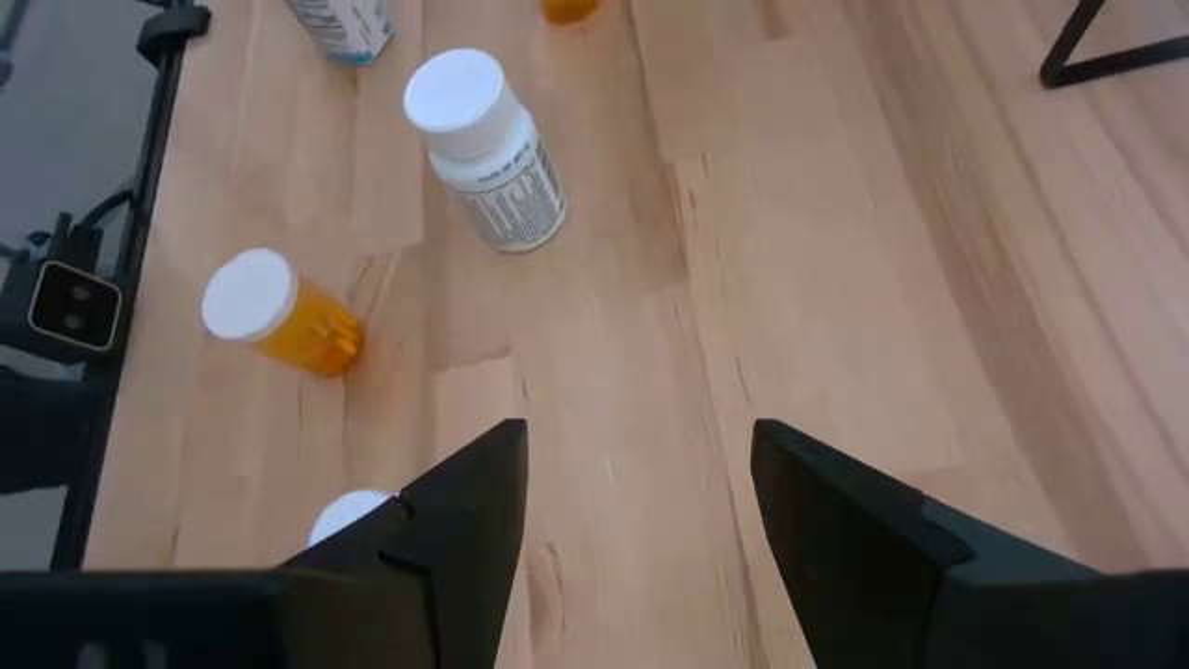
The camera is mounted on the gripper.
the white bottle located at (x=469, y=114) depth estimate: 23.9 cm
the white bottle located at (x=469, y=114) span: 9.8 cm
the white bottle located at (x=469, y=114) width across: 4.6 cm
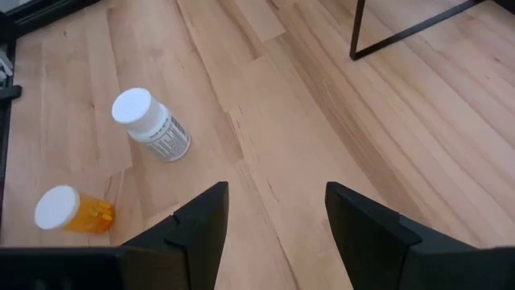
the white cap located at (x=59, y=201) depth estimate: 26.4 cm
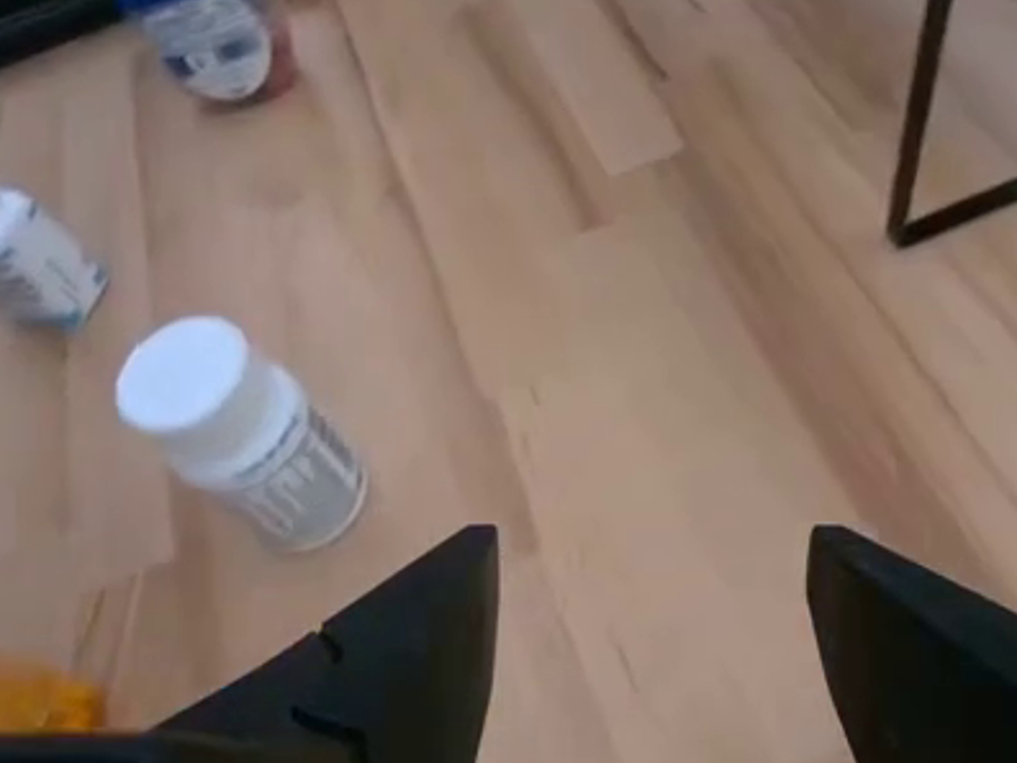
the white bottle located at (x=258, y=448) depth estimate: 27.4 cm
